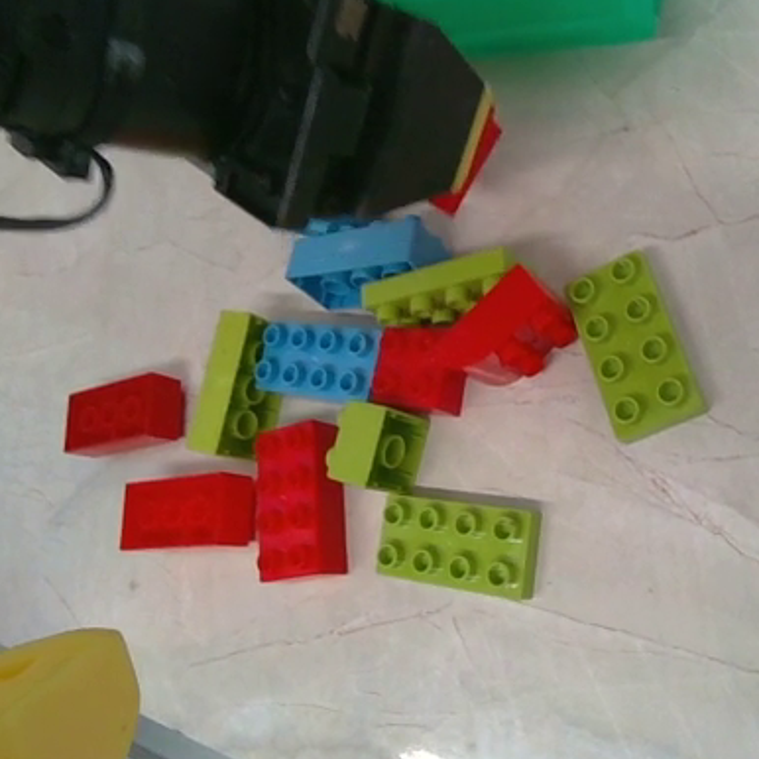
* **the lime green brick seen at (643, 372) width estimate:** 3.1 cm.
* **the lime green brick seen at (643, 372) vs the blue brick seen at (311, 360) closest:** The lime green brick.
